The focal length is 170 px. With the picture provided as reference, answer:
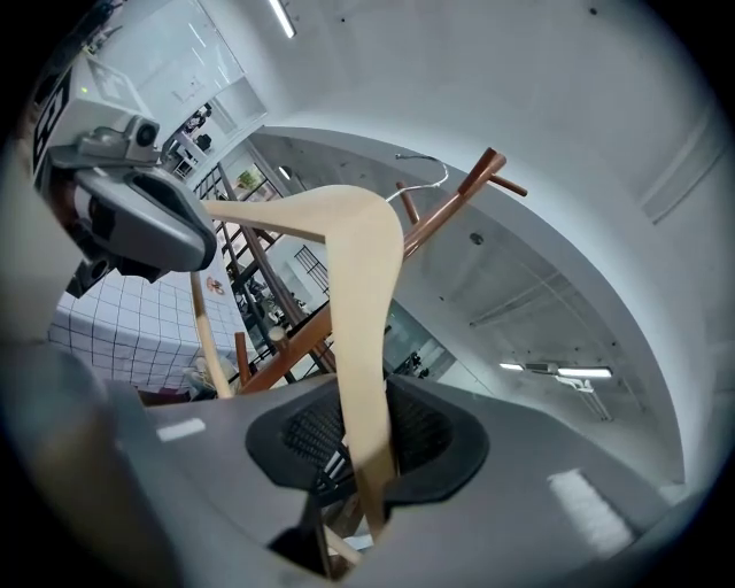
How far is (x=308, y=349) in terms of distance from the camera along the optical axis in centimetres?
23.6

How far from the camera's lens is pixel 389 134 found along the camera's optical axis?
3.506 feet

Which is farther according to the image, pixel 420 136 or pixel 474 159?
pixel 420 136

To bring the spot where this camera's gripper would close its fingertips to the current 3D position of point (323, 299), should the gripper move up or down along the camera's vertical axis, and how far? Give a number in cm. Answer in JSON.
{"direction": "down", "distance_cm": 33.6}

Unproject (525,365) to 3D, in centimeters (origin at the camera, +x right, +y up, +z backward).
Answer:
(388.1, -188.7, -325.8)

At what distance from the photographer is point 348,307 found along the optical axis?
9.6 cm

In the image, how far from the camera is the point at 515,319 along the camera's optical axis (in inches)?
128.82

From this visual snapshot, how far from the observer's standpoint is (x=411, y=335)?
5.947m

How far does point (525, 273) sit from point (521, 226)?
2.338 metres

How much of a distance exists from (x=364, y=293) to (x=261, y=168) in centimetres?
739.6

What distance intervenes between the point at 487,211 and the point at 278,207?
113.1 centimetres

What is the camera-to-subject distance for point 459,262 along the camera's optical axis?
3.634 m

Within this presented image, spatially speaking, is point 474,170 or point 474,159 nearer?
point 474,170

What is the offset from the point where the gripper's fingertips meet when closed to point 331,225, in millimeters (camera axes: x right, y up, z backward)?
(-20, 97, -6)

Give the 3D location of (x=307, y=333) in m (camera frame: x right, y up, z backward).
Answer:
(-0.090, -0.062, -0.235)

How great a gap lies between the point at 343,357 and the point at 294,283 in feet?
27.405

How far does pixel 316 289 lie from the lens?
7.687m

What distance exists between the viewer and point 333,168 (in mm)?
4092

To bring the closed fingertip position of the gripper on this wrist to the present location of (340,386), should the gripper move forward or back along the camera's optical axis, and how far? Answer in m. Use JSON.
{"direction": "back", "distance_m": 0.025}

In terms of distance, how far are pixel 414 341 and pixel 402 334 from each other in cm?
47.5

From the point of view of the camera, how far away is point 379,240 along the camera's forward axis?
10.3 cm

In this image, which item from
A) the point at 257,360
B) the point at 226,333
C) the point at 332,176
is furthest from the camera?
the point at 332,176

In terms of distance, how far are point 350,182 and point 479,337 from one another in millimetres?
6177

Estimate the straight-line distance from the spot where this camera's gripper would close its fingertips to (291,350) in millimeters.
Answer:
167

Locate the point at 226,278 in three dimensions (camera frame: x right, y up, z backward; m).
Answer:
(-0.845, 0.071, -0.846)

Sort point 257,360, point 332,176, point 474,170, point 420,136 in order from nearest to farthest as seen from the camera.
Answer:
point 474,170
point 257,360
point 420,136
point 332,176
